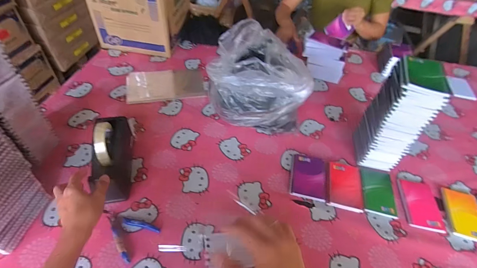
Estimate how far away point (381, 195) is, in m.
0.67
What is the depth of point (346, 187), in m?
0.68
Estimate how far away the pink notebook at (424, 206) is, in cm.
66.6
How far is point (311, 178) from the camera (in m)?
0.68
